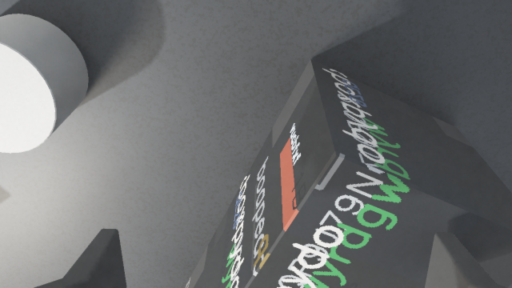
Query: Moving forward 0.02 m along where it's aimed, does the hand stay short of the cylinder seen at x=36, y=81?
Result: Yes.
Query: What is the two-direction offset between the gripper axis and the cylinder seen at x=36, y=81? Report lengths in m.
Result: 0.093 m to the left, 0.048 m up.
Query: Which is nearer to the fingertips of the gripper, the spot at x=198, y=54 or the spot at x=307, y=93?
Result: The spot at x=307, y=93.
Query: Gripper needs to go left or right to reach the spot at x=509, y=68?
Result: Right.
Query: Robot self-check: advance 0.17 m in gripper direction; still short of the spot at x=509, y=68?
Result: No.
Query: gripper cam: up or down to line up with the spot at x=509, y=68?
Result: Up.
